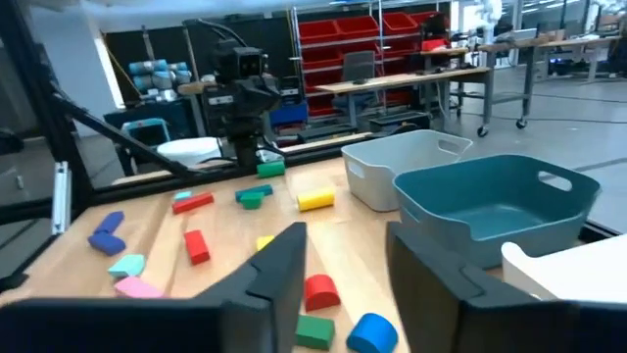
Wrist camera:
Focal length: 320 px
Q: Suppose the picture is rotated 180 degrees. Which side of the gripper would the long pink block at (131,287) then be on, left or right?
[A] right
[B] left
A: [A] right
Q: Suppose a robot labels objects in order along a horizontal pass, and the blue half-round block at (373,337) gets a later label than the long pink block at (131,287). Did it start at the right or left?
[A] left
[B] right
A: [A] left
